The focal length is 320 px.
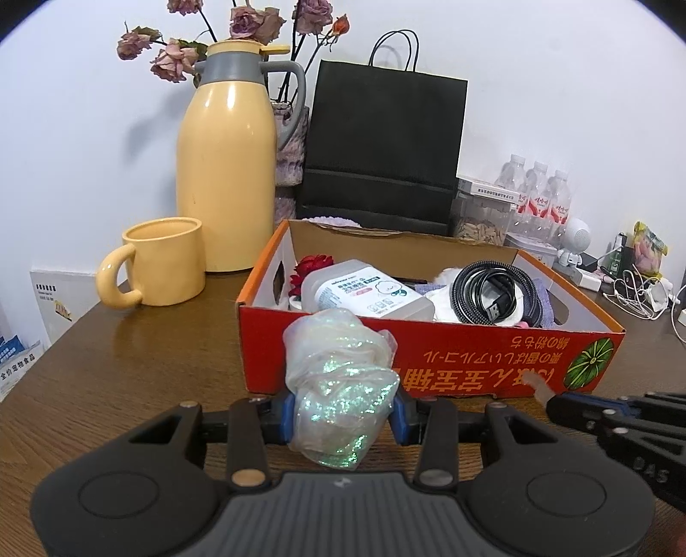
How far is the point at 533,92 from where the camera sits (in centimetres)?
47.6

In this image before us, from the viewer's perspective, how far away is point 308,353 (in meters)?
0.127

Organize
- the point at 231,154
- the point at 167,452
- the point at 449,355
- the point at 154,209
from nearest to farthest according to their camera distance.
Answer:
the point at 167,452 < the point at 449,355 < the point at 231,154 < the point at 154,209

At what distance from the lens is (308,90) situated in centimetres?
51.0

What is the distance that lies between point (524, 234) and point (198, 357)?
62.7 centimetres

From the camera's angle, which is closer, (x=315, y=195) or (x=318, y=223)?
(x=318, y=223)

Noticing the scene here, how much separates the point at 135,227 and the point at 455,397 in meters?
0.376

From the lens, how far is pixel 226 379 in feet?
0.731

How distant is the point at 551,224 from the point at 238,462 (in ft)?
2.372

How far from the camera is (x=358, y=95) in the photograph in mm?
432

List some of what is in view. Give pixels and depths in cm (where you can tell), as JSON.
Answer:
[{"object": "bottle", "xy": [368, 291], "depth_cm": 22.1}, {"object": "bag", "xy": [343, 381], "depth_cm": 11.7}, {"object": "table", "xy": [107, 364], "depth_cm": 21.2}, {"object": "coiled cable", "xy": [492, 295]}]

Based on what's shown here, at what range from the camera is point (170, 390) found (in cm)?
20.3

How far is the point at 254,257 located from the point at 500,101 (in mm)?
582

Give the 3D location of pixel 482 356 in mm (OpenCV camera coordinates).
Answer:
(94, 32, 200)

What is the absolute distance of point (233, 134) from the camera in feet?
1.041

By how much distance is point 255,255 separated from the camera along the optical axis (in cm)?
40.2

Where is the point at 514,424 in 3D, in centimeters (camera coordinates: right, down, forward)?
(5.3, 3.5, 8.4)

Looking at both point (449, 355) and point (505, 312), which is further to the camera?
point (505, 312)
